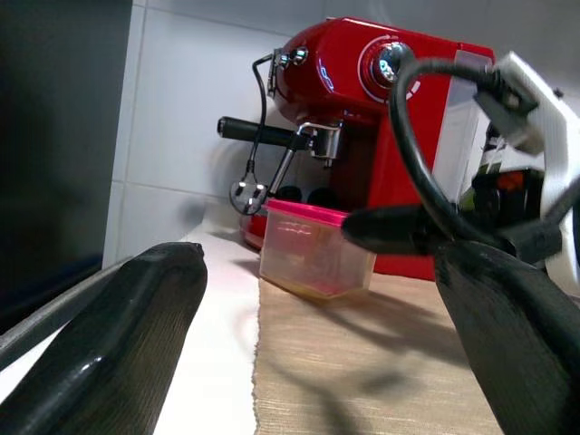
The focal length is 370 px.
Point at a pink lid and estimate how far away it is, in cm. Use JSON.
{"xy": [321, 215], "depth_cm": 29.9}
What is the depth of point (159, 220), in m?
0.642
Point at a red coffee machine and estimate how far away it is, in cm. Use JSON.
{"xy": [333, 74], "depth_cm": 40.7}
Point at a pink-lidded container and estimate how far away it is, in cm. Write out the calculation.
Location: (309, 258)
Endpoints: (264, 243), (374, 261)
Span in pixels = √((374 − 264)² + (261 − 243)²) = 111 px
Actual span ≈ 9.7 cm
Distance from the camera = focal length × actual span ÷ span in pixels = 370 × 9.7 ÷ 111 = 32.3 cm
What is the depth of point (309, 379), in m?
0.163
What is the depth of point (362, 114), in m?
0.431
